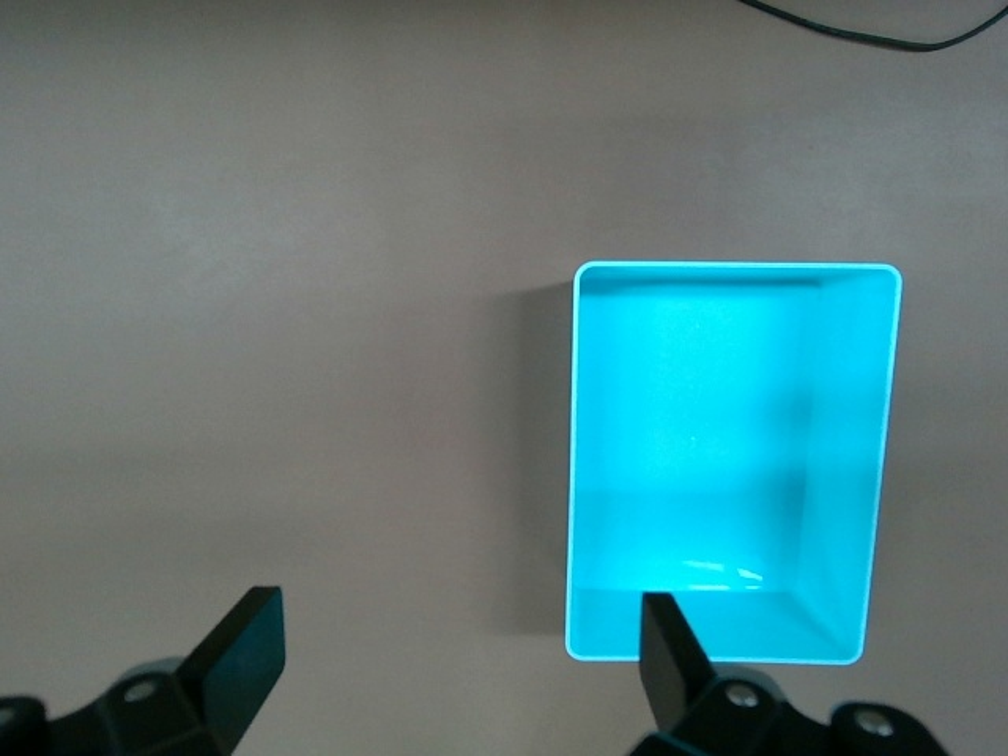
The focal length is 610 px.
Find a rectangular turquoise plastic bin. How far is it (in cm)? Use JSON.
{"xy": [733, 381], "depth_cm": 55.4}
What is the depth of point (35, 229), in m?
0.553
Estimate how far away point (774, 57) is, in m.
0.515
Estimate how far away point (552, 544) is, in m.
0.585
